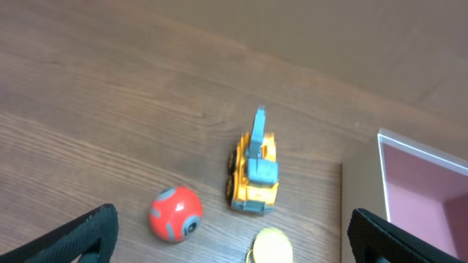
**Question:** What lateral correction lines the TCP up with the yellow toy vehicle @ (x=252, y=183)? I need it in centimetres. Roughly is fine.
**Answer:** 2 centimetres right

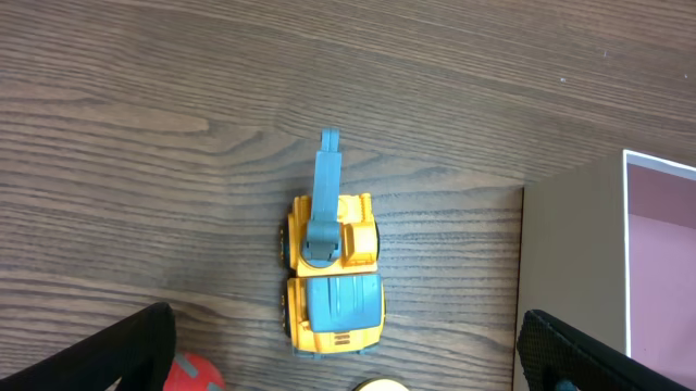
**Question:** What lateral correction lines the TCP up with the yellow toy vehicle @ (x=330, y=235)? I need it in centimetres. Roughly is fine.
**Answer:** 1 centimetre left

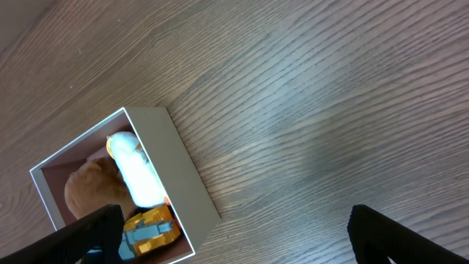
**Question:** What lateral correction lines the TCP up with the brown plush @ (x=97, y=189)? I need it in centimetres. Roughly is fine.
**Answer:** 19 centimetres left

